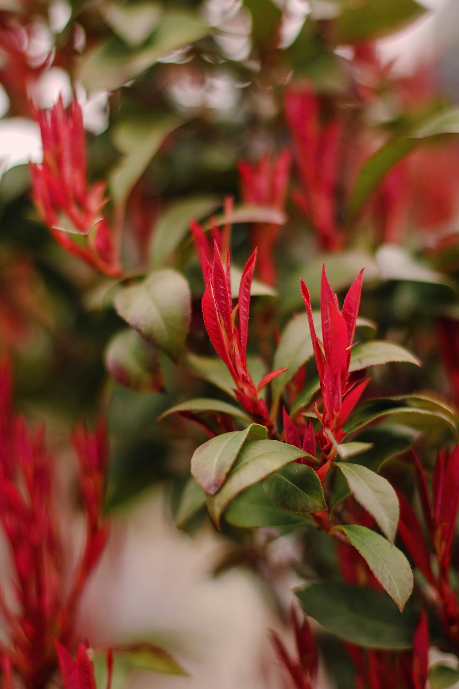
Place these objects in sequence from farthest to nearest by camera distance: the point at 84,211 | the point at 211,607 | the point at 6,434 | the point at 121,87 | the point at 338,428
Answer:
the point at 211,607
the point at 121,87
the point at 6,434
the point at 84,211
the point at 338,428

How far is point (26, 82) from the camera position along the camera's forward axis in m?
0.66

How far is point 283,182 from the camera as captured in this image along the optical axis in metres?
0.54

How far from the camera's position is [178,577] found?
0.96 meters

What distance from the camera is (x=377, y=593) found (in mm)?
419

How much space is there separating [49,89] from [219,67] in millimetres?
269

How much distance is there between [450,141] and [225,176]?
310 mm

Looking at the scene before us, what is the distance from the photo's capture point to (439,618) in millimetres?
416

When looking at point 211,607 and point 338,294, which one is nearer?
point 338,294

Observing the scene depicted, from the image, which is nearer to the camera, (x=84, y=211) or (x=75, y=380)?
(x=84, y=211)

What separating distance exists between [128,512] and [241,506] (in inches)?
12.5

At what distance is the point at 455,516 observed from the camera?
37cm

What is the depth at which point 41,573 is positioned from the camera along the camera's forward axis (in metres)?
0.50

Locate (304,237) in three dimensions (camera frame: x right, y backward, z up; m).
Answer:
(0.12, -0.76, 0.17)

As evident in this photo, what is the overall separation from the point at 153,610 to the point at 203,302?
31.6 inches

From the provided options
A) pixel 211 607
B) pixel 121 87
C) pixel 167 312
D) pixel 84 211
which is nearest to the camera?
pixel 167 312

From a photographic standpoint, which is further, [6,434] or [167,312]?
[6,434]

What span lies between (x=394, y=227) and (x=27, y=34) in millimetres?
588

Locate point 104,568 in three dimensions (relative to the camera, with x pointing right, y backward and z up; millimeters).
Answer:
(-229, -876, -410)

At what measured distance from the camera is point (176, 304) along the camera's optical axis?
387mm

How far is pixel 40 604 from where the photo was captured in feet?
1.62

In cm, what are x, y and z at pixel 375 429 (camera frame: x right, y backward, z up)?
(12, -41, -7)

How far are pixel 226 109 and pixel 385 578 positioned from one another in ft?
2.34
